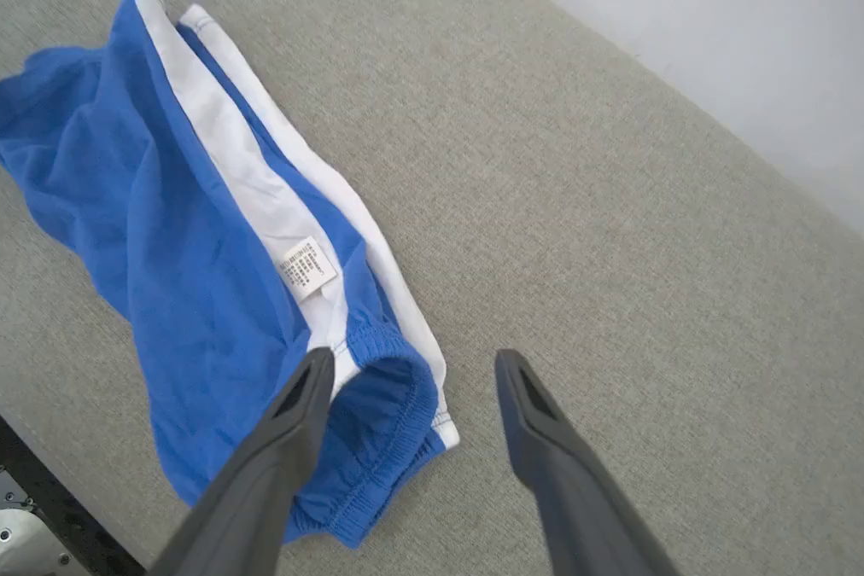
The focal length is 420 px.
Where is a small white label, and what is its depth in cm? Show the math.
Pixel: (307, 270)
Edge pixels: (292, 249), (318, 289)
Size in pixels = sqrt((318 - 292)^2 + (289 - 249)^2) = 48 px
Real size: about 2.7 cm
Distance from the camera = focal length * real size / size in pixels = 420 * 2.7 / 48 = 23.6 cm
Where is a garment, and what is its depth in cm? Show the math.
Pixel: (132, 142)
Edge pixels: (106, 44), (369, 530)
Size in pixels = sqrt((369 - 106)^2 + (530 - 44)^2) = 553 px
Real size: about 29.2 cm
Distance from the camera = focal length * real size / size in pixels = 420 * 29.2 / 553 = 22.2 cm
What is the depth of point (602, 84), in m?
0.327
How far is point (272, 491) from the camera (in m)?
0.071
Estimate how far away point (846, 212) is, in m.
0.416
